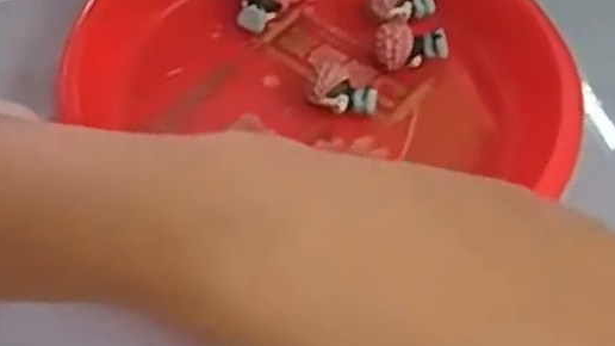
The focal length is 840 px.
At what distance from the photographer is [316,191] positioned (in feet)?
0.61

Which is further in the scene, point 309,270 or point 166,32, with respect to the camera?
point 166,32

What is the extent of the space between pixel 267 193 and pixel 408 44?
191mm

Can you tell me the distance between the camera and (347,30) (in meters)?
0.38

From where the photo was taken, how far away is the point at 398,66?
1.188ft

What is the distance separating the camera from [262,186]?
18.6 centimetres

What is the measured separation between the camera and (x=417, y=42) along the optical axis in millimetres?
365

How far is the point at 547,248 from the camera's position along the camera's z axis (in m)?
0.20

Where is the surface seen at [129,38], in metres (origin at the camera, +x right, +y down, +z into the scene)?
(-0.080, -0.061, 0.370)

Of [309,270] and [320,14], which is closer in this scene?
[309,270]

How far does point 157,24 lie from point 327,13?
79 millimetres

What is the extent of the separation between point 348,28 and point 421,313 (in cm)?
23.0

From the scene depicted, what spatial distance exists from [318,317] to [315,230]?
1.9 centimetres

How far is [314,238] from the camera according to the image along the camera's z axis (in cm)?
17.8

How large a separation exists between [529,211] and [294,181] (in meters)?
0.06

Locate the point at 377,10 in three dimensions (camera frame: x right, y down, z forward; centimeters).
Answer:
(3.0, -7.2, 37.4)

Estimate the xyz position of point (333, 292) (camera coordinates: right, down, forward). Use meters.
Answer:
(0.005, 0.024, 0.172)

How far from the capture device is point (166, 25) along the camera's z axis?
1.255 ft

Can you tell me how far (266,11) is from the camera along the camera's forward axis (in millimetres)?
375

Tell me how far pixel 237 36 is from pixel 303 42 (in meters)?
0.03
